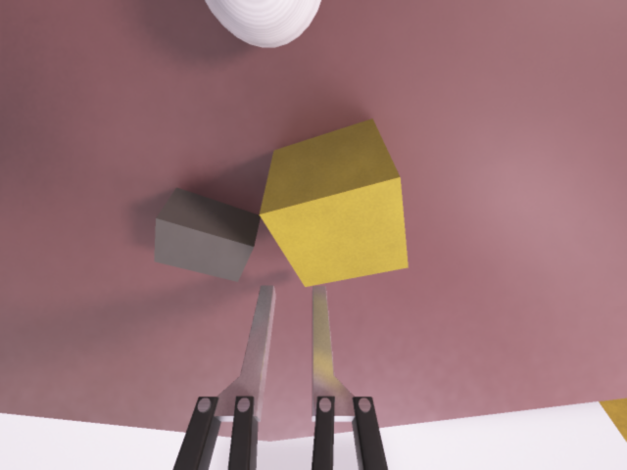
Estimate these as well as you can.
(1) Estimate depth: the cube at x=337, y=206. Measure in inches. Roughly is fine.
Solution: 3 in.
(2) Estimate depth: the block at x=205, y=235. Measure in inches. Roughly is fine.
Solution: 4 in.
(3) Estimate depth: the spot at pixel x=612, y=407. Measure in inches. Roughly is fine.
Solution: 64 in.
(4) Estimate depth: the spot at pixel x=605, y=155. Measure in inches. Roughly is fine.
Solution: 4 in.
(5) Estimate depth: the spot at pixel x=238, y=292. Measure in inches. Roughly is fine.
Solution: 7 in.
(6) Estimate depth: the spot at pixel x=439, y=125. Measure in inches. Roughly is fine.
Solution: 4 in.
